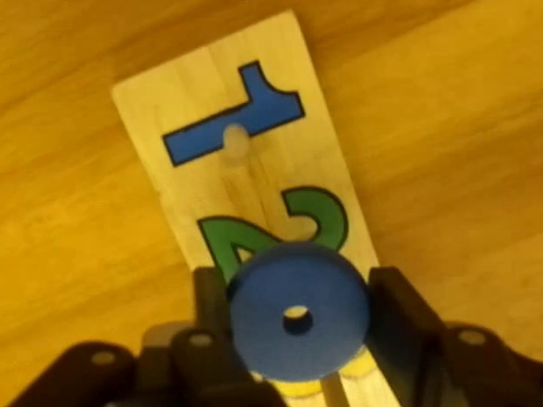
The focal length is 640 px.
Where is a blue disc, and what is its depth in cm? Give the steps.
Location: (299, 287)
Opposite edges: (292, 243), (307, 381)
Size in pixels = √((307 - 292)² + (381 - 243)²) = 139 px
True size ≈ 3.6 cm
Distance = focal length × true size / size in pixels = 640 × 3.6 / 139 = 16.6 cm
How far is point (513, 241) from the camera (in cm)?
20.7
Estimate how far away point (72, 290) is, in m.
0.216
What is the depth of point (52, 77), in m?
0.189
